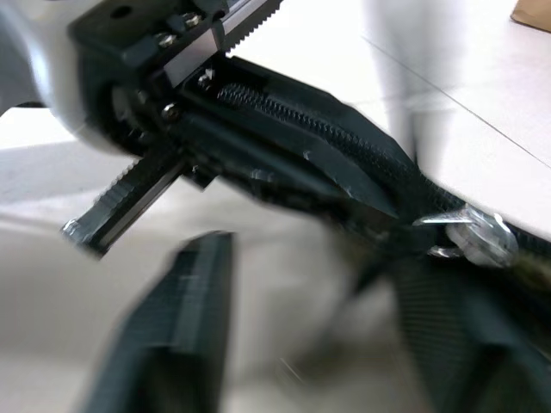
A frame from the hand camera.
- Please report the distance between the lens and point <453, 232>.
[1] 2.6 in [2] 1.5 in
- 1
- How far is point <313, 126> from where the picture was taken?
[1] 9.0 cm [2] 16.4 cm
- 1
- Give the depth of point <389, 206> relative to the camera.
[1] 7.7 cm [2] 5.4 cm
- 1
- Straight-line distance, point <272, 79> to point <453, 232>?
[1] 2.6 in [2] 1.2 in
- 1
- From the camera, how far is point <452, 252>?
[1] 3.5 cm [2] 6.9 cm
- 2
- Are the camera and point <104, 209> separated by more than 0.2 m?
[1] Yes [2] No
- 2
